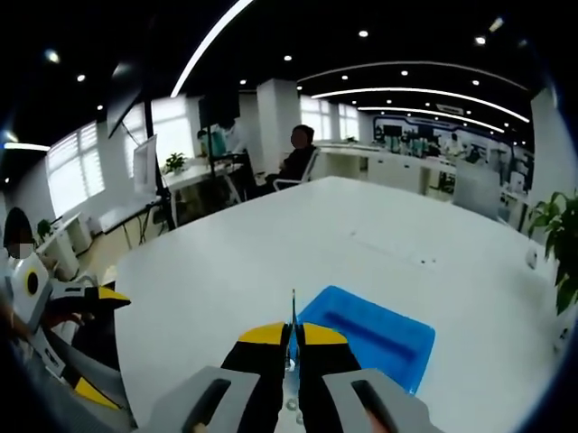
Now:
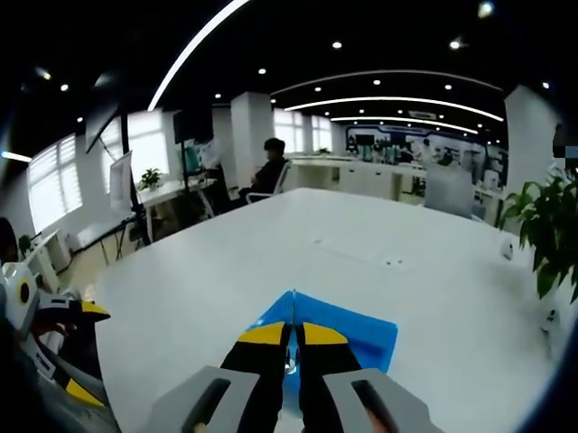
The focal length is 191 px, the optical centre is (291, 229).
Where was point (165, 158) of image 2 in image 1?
[190, 142]
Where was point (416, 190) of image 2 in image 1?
[443, 186]
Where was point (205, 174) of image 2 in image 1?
[231, 159]
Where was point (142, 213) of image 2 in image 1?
[167, 197]
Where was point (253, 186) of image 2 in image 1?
[281, 172]
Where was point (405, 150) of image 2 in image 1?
[433, 143]
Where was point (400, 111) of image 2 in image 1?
[428, 104]
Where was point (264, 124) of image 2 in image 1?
[291, 110]
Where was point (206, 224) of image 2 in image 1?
[232, 210]
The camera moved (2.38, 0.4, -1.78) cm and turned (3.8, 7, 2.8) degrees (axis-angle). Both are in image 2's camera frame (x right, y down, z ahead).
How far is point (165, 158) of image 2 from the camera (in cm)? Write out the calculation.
Same point in image 1: (190, 142)
Lens distortion: too large to triangulate
Estimated depth ≈ 333.9 cm
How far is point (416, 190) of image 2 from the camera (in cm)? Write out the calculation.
Same point in image 1: (443, 186)
Lens distortion: too large to triangulate
Estimated depth ≈ 365.1 cm
